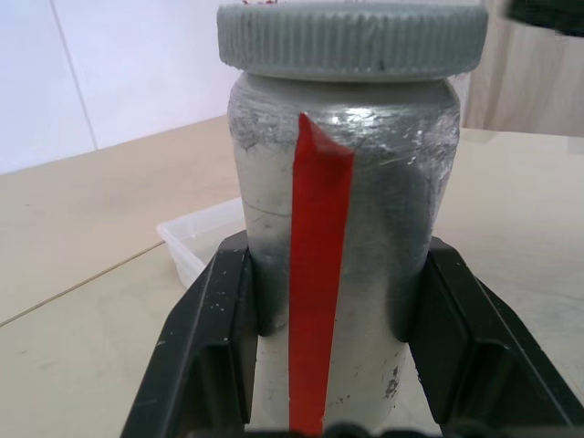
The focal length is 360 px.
What is the range offset of pixel <42, 326> behind the jar located at <341, 229>?
[a] 96mm [b] 295mm [c] 168mm [d] 55mm
[c]
Compared with pixel <105, 349>, is pixel <398, 233> closer to the camera?
[a] No [b] Yes
[b]
which of pixel <372, 285> and pixel <521, 60> does the camera see from farther away
[a] pixel <372, 285> [b] pixel <521, 60>
[b]
